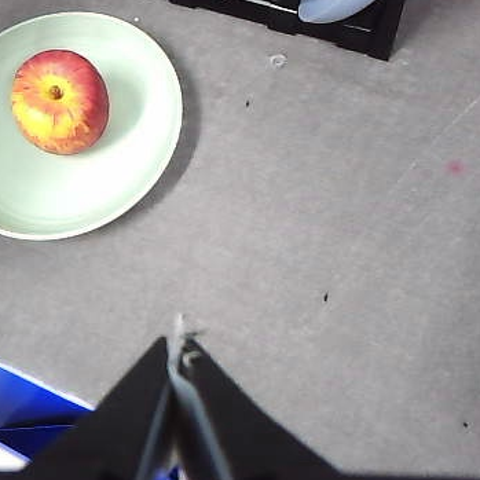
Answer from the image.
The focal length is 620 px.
Operator: What does the apple measure across? Reply in plain English.
Robot: A gripper closing on the apple needs an opening of about 0.067 m.
Operator: Camera distance of the apple? Reply in plain English.
Robot: The apple appears at a camera distance of 0.447 m.
Operator: Estimate the distance from the camera to the green plate. Reply in plain English.
Robot: Measured from the camera, the green plate is 0.478 m away.
